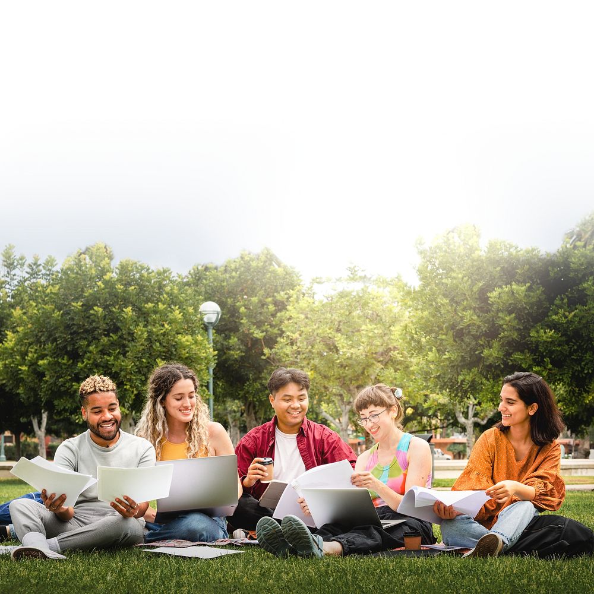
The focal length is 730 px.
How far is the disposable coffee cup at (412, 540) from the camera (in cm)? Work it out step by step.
Edge pixels: (412, 531), (412, 550)
True size: about 14.0 cm
Size in pixels = 550 - 531 = 19 px
Distance from the camera = focal length * true size / size in pixels = 730 * 14.0 / 19 = 537.9 cm
